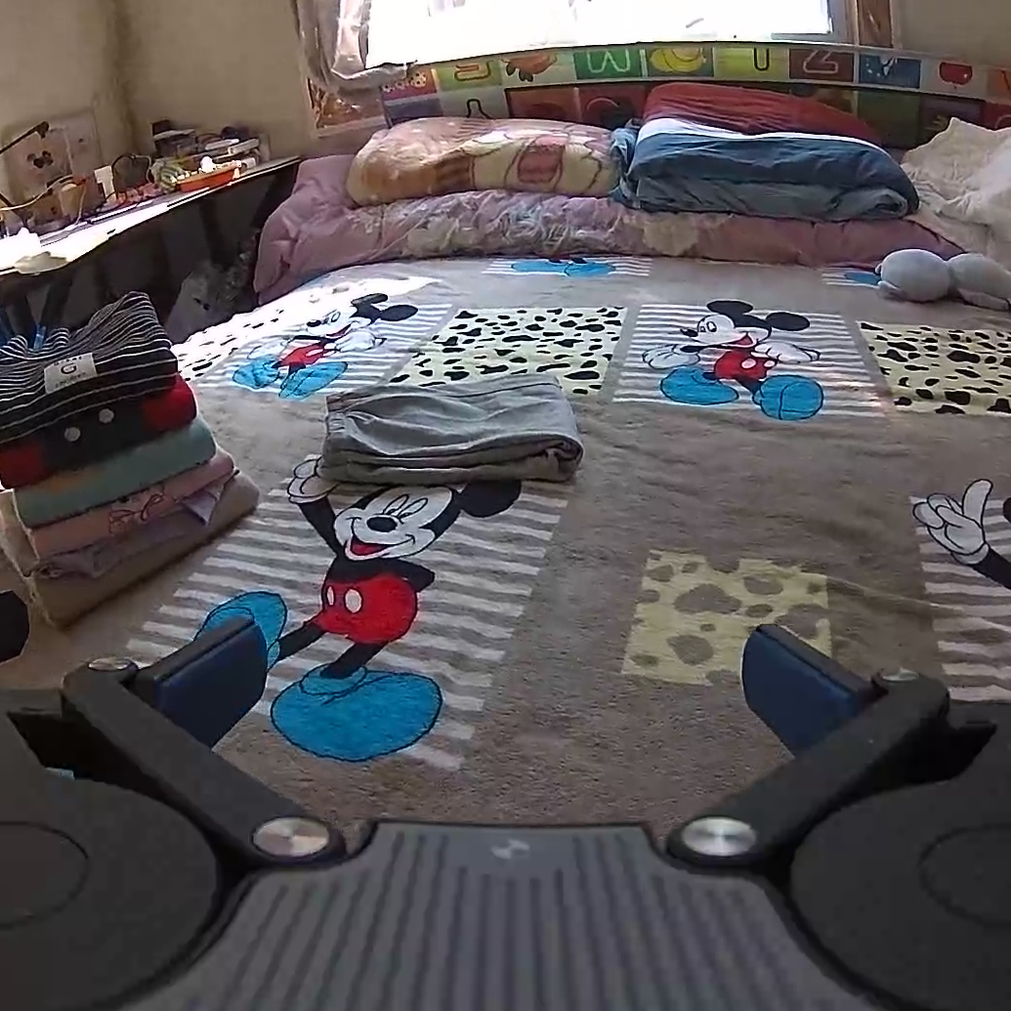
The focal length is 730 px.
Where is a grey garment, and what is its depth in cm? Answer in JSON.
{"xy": [494, 428], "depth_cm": 72.4}
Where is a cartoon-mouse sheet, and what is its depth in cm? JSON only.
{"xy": [929, 489], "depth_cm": 57.4}
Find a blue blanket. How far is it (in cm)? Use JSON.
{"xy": [679, 163], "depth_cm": 125.4}
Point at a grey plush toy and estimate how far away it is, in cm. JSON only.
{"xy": [912, 273], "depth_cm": 98.3}
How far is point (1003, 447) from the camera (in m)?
0.610
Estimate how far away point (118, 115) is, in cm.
196.1
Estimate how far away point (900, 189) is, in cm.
114.8
